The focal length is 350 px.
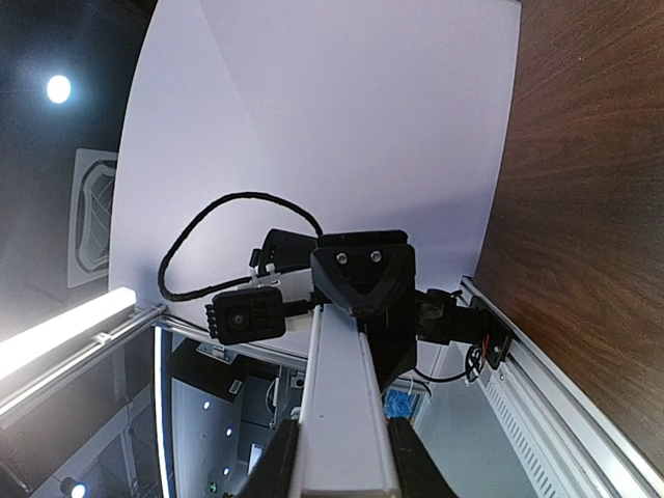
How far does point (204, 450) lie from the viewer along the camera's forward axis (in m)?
4.50

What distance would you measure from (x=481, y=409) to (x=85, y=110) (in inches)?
104.21

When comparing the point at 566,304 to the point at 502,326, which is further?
the point at 502,326

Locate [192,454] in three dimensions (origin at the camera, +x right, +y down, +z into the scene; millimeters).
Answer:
(-2095, 3025, 4199)

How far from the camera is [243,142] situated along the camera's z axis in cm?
77.0

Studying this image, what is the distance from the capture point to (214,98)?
760mm

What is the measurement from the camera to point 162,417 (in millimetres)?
3603

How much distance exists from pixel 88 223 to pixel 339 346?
256.5cm

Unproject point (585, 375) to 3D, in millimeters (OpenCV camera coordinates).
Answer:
(258, 134, 286)

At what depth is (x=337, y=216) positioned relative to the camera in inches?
30.52

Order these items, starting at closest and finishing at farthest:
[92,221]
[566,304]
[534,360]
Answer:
[566,304] → [534,360] → [92,221]

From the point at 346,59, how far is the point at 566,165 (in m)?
0.53

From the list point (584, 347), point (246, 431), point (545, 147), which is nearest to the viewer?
point (584, 347)

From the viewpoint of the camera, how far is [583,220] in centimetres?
35.3

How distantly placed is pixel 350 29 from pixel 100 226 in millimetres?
2259

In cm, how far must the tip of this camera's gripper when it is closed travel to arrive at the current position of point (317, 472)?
2.8

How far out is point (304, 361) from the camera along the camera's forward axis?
821mm

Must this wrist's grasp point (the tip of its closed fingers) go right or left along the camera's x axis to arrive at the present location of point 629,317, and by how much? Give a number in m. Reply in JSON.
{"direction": "right", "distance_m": 0.270}

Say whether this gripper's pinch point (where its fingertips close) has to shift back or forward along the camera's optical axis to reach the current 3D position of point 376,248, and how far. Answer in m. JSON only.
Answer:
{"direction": "forward", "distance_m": 0.134}

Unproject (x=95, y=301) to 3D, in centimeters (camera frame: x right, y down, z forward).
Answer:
(-52.1, 11.9, 63.4)

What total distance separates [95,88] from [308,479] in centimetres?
272.7

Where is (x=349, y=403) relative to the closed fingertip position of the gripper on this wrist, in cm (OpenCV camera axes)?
(0.2, -0.8, 0.5)

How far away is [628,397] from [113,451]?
4.30 m

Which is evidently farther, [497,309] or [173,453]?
[173,453]

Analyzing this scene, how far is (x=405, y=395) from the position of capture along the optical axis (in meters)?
0.90

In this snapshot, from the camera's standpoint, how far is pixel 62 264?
185.6cm

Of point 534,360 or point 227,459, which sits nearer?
point 534,360
